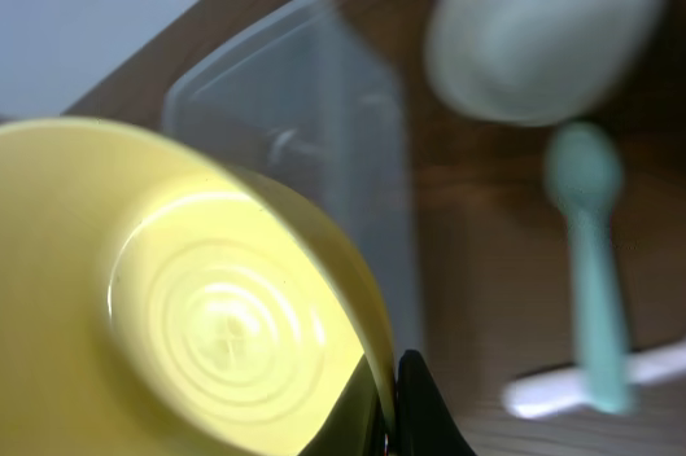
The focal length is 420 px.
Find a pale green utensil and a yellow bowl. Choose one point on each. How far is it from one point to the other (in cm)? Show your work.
Pale green utensil: pixel (582, 169), depth ~ 24.1 cm
Yellow bowl: pixel (160, 254), depth ~ 12.9 cm
Offset across the image ~ 18.7 cm
Depth offset = 24.1 - 12.9 = 11.2 cm
Straight-line distance = sqrt(offset across the image**2 + depth offset**2) = sqrt(18.7**2 + 11.2**2) = 21.8 cm
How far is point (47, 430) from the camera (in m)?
0.122
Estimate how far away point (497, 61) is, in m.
0.287
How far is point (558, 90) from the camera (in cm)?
26.1
